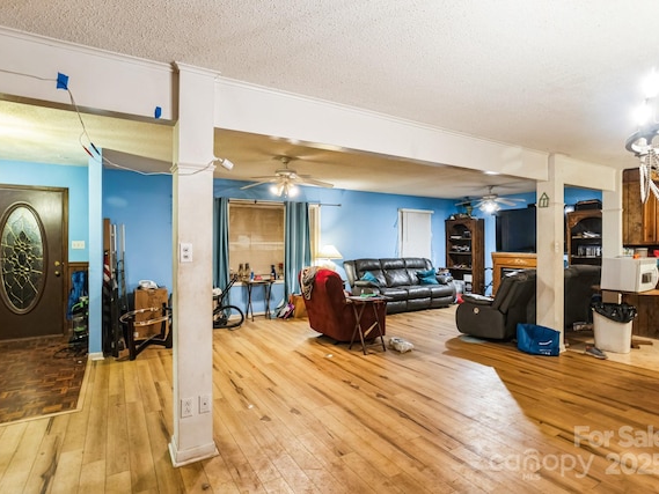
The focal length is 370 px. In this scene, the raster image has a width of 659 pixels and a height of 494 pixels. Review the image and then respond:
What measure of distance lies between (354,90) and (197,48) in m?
1.09

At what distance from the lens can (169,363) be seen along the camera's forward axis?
13.0 ft

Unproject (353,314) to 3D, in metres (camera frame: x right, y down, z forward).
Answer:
(0.31, 0.86, 4.70)

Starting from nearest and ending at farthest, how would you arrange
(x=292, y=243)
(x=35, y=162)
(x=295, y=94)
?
(x=295, y=94), (x=35, y=162), (x=292, y=243)

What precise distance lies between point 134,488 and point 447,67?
3026 millimetres

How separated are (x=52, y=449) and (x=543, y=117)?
4439mm

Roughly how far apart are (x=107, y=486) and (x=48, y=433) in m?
0.92

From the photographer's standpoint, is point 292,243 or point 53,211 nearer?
point 53,211

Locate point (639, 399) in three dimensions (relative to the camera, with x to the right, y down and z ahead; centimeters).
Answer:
(259, 127, 311)

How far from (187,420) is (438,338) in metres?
3.70

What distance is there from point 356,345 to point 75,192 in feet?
14.4

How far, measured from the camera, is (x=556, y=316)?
4.51m

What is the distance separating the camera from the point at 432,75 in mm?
2385

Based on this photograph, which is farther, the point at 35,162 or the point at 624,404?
the point at 35,162

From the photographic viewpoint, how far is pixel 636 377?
3.60 m

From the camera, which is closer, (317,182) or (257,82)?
(257,82)

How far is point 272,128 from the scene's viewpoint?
2.59 m

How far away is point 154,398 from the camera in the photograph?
10.2 feet

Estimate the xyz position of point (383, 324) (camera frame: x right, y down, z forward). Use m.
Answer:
(0.71, 1.01, 4.81)

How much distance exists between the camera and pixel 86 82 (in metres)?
2.02

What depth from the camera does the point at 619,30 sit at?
6.21ft

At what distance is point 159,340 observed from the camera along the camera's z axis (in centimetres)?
441

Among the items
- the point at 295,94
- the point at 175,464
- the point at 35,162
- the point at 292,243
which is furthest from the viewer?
the point at 292,243
